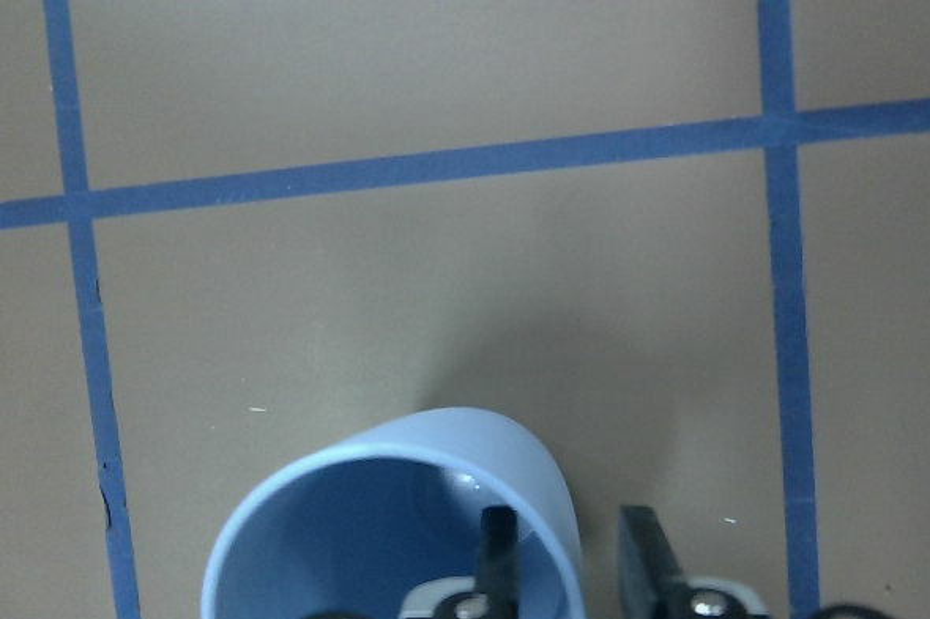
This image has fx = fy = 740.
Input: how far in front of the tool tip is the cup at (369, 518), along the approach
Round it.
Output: About 5 cm, forward only.
